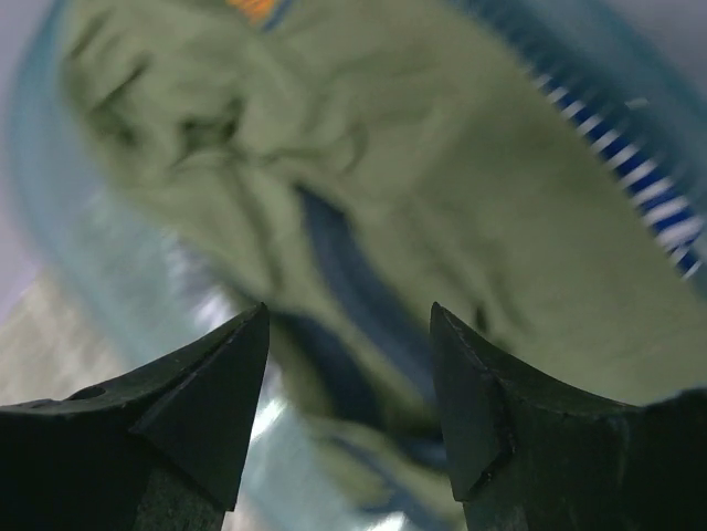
closer to viewer point (508, 64) vs point (233, 268) - point (508, 64)
estimated 3D distance, point (19, 120) to point (233, 268) - 14.2cm
excess range of point (255, 73) relative to point (230, 393) - 7.8cm
